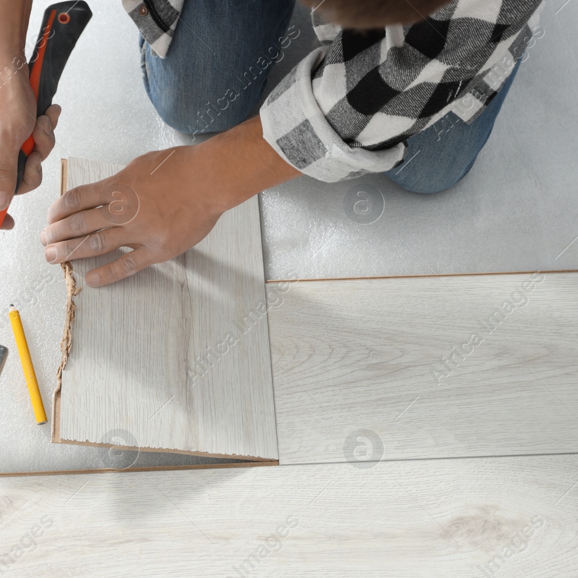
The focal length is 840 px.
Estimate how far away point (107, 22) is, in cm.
107.6
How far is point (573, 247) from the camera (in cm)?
97.0
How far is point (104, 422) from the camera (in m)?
0.739
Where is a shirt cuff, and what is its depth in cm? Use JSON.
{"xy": [315, 132], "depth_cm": 66.1}
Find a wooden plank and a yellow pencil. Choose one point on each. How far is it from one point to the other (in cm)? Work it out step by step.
Wooden plank: at (173, 347), depth ~ 80.2 cm
Yellow pencil: at (28, 366), depth ~ 83.3 cm
Gap in the image plane ~ 14.8 cm
Depth gap = 83.3 - 80.2 = 3.1 cm
Straight-line distance = sqrt(gap in the image plane**2 + depth gap**2) = sqrt(14.8**2 + 3.1**2) = 15.1 cm
